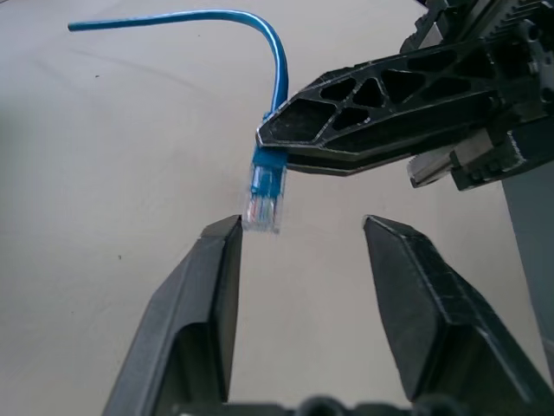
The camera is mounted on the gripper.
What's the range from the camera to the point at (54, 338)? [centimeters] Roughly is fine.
13 cm
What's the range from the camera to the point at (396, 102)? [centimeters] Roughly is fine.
10 cm
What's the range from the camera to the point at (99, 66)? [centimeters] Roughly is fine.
23 cm
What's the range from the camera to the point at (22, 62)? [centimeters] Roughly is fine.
22 cm
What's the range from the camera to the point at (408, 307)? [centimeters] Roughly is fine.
7 cm
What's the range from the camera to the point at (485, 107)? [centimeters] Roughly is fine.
10 cm
